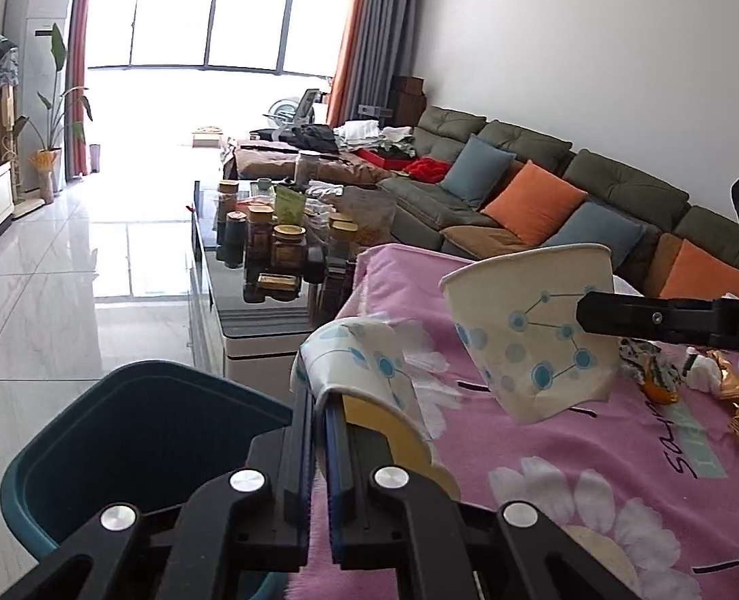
how far away is the surface at (168, 334) from the camera in this shot
Report lengths in m. Number only. Answer: 1.47
Going by depth from the camera, is the surface at (618, 342) the nearer one relative to the surface at (28, 351)? True or false? Answer: true
Please tell me whether the surface at (358, 24) or the surface at (364, 213) is farther from the camera. Answer: surface at (358, 24)
I'd like the distance from the camera to the surface at (364, 56). Report lengths in m. Number only. Answer: 3.37
